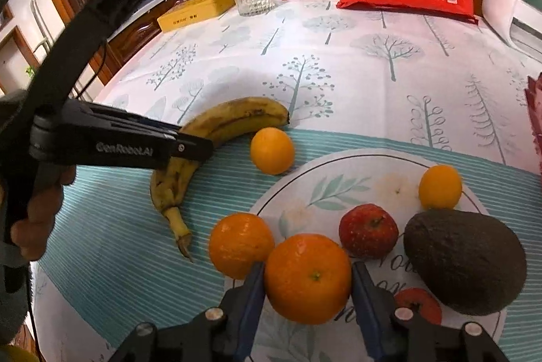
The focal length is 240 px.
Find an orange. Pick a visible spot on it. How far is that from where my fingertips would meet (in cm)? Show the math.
Where the fingertips would meet: at (309, 270), depth: about 12.9 cm
Orange: at (308, 270), depth: about 10.3 cm
Forward = object depth - fingertip depth = 10.3 - 12.9 = -2.6 cm
Right of the fingertips: about -0.1 cm
Down from the fingertips: about -0.7 cm
Total distance = sqrt(forward^2 + right^2 + down^2) = sqrt((-2.6)^2 + (-0.1)^2 + (-0.7)^2) = 2.7 cm
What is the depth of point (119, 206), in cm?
19.1
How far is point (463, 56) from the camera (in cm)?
24.6
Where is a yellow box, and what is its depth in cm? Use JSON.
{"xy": [207, 6], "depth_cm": 36.9}
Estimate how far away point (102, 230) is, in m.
0.181
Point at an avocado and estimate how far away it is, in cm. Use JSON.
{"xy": [468, 257], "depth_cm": 9.9}
